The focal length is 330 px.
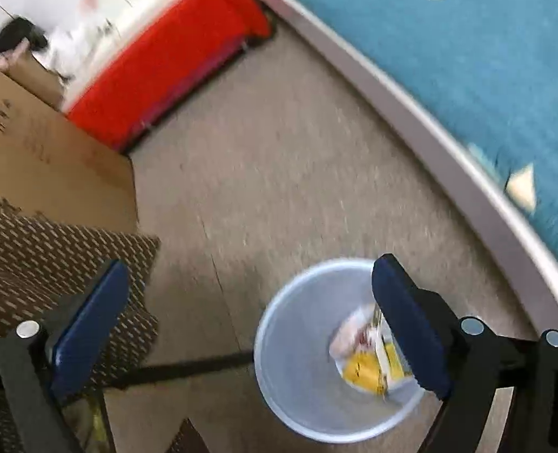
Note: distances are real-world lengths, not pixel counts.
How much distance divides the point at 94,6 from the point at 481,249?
1.52 meters

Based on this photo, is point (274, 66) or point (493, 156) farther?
point (274, 66)

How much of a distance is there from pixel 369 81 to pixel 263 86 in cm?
69.9

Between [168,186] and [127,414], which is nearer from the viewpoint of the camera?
[127,414]

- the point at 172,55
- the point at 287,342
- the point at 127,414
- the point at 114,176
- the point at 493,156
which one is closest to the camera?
the point at 493,156

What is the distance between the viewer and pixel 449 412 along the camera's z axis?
5.6 cm

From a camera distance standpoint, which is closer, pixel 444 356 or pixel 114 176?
pixel 444 356

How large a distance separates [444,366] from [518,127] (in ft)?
0.79

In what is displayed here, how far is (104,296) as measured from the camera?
0.305ft

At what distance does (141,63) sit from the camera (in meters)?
0.95

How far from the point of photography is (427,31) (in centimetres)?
29.0

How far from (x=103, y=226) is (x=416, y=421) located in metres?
0.99

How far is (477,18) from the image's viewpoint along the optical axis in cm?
25.9

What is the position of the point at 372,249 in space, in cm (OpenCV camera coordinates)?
(19.8, 5.3, 68.6)

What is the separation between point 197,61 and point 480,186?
105.6cm

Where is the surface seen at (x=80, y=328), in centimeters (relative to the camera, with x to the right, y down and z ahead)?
(-5.3, 3.0, 7.7)

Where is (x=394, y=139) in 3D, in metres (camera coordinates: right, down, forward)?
(0.275, -0.196, 0.733)

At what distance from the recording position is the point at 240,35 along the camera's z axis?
1014mm

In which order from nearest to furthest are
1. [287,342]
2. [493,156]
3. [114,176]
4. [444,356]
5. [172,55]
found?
[444,356] → [493,156] → [287,342] → [172,55] → [114,176]

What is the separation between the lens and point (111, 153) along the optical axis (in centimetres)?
113.8

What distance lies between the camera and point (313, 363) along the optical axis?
56.6 centimetres

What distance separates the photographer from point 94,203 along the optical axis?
94.6 cm

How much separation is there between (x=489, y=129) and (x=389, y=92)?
0.454 ft
